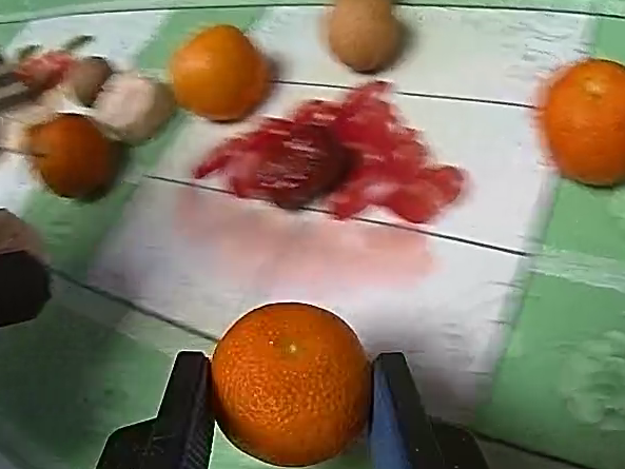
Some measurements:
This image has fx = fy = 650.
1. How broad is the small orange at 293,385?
1.1 inches
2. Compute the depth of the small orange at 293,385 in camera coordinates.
4.2 inches
